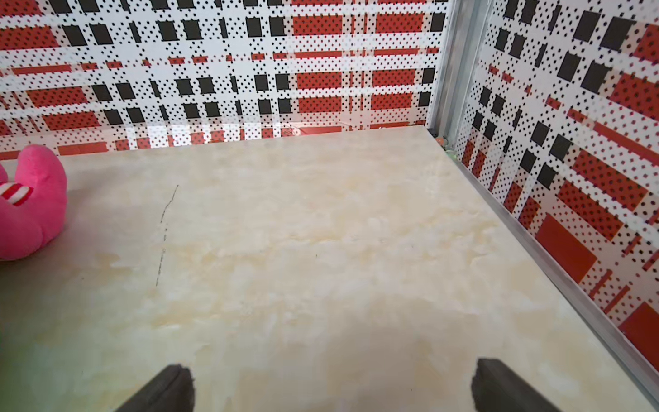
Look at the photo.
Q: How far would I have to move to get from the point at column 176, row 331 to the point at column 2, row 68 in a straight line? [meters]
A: 0.424 m
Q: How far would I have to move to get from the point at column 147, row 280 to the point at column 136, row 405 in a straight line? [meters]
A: 0.240 m
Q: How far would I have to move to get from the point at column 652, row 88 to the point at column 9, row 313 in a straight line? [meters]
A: 0.563 m
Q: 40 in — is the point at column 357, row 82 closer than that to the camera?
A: yes
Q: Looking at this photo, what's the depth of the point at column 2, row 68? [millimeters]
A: 392 mm
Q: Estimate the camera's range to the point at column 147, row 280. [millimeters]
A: 277 mm
